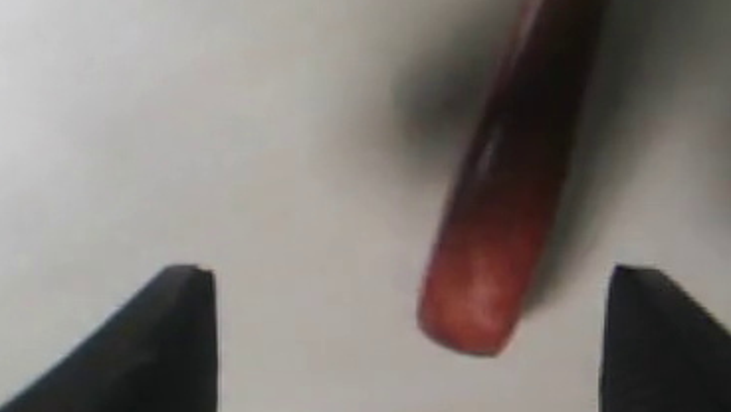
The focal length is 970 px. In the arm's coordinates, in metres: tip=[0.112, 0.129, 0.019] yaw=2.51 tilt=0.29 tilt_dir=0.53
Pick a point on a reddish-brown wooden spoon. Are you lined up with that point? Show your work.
Reddish-brown wooden spoon: at (504, 205)
Going straight down, the gripper lands at: (428, 245)
Gap right in the picture ≈ 0.010 m
Gap up in the picture ≈ 0.011 m
Picture right, in the arm's axes = (cos(yaw), sin(yaw)) = (cos(2.51), sin(2.51)) = (-0.807, 0.590)
Picture up, in the arm's axes = (-sin(yaw), cos(yaw)) = (-0.590, -0.807)
Move = gap right · picture right + gap up · picture up = 0.010 · (-0.807, 0.590) + 0.011 · (-0.590, -0.807) = (-0.015, -0.003) m
New position = tip + move = (0.112, 0.129) + (-0.015, -0.003) = (0.097, 0.126) m
Length of the move = √((-0.015)² + (-0.003)²) = 0.015 m
Lined up (within 0.02 m)? 0.015 < 0.02, so yes
